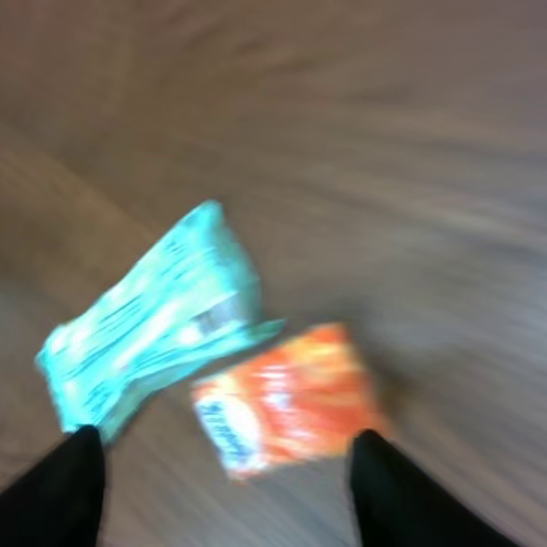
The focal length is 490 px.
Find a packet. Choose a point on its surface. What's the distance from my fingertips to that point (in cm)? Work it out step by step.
Where the fingertips would meet: at (231, 452), depth ~ 9.5 cm
Packet: at (286, 407), depth ~ 20.9 cm
Ahead = object depth - fingertip depth = 20.9 - 9.5 = 11.4 cm
Right of the fingertips ~ 2.3 cm
Down from the fingertips ~ 2.3 cm
Total distance = sqrt(ahead**2 + right**2 + down**2) = sqrt(11.4**2 + 2.3**2 + 2.3**2) = 11.9 cm
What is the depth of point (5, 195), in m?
0.34
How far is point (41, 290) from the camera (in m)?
0.32
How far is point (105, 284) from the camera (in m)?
0.29
